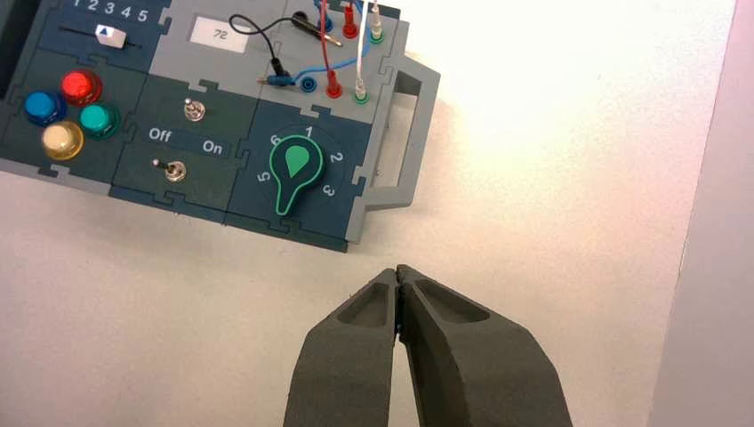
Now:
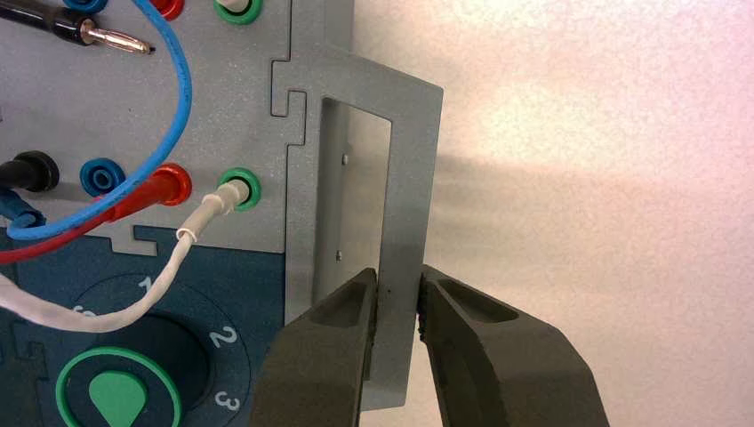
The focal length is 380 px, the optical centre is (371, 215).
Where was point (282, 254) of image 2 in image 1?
[371, 124]
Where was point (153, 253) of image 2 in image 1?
[317, 116]
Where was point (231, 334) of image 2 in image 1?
[340, 157]
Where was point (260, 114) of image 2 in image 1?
[374, 73]
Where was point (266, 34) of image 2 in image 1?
[382, 48]
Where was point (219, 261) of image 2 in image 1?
[343, 124]
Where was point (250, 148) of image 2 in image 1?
[368, 82]
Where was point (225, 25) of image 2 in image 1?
[369, 43]
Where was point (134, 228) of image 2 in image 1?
[312, 105]
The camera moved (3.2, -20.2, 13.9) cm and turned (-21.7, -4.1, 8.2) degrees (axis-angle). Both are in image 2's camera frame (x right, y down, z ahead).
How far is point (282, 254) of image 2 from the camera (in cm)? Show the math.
In image 1: (371, 124)
Lens distortion: small
Corrected for the turn = (371, 124) rotated by (21.7, 4.1, -8.2) degrees = (374, -53)
Parallax in y = -53 - 254 = -307 px
Pixels from centre = -53 - 215 = -268 px
Depth = (focal length * move down - pixels from centre * move ahead) / parallax = (380 * (-20.2) - (-268) * 13.9) / (-307) = (-7676 - (-3725.2)) / (-307) = -3950.8 / (-307) = 12.9 cm
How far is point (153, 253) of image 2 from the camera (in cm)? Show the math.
In image 1: (317, 116)
Lens distortion: small
Corrected for the turn = (317, 116) rotated by (21.7, 4.1, -8.2) degrees = (309, -52)
Parallax in y = -52 - 253 = -305 px
Pixels from centre = -52 - 215 = -267 px
Depth = (focal length * move down - pixels from centre * move ahead) / parallax = (380 * (-20.2) - (-267) * 13.9) / (-305) = (-7676 - (-3711.3)) / (-305) = -3964.7 / (-305) = 13.0 cm
